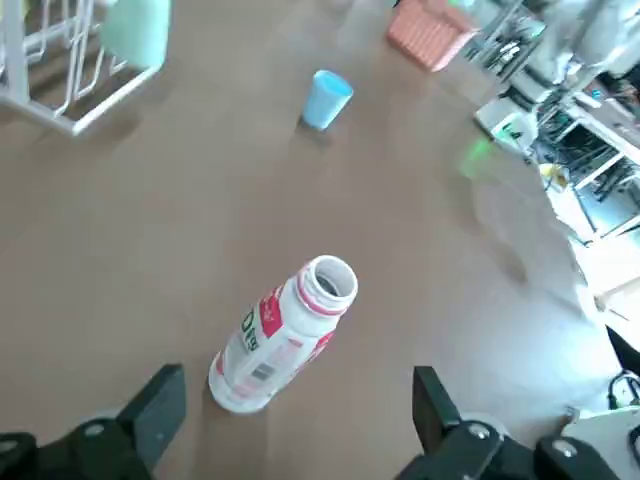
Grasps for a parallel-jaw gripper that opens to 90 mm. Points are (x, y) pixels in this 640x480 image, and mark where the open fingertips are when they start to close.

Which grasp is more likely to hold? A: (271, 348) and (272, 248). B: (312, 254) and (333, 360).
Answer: B

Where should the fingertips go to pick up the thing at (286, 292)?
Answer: [[274, 259], [349, 346]]

